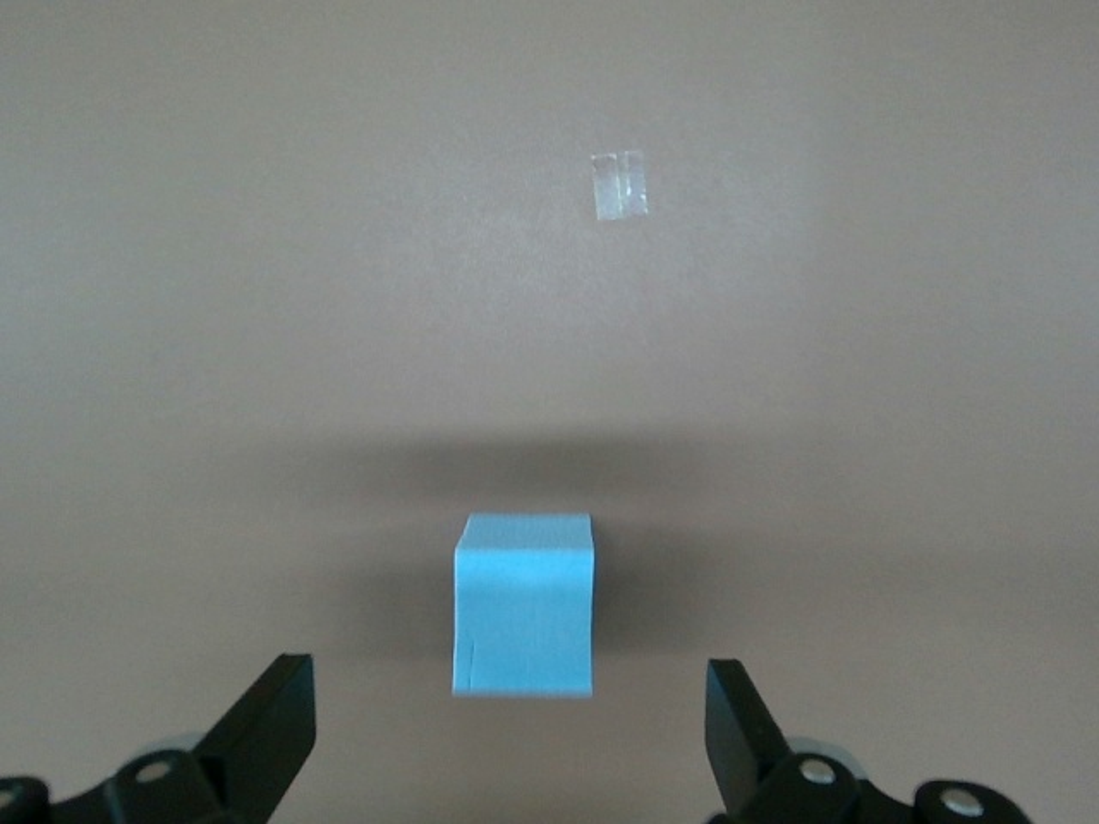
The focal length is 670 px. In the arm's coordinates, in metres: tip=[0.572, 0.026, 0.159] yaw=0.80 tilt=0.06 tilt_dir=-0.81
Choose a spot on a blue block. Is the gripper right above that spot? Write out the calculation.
Blue block: at (524, 567)
Going straight down, the gripper lands at: (535, 494)
Error right in the picture ≈ -0.002 m
Error up in the picture ≈ -0.015 m
Picture right, in the arm's axes = (cos(yaw), sin(yaw)) = (cos(0.80), sin(0.80)) = (0.697, 0.717)
Picture up, in the arm's axes = (-sin(yaw), cos(yaw)) = (-0.717, 0.697)
Move = error right × picture right + error up × picture up = -0.002 × (0.697, 0.717) + (-0.015) × (-0.717, 0.697) = (0.009, -0.012) m
New position = tip + move = (0.572, 0.026) + (0.009, -0.012) = (0.581, 0.014) m
Distance to move = √(0.009² + (-0.012)²) = 0.015 m
Lined up (within 0.02 m)? 0.015 < 0.02, so yes
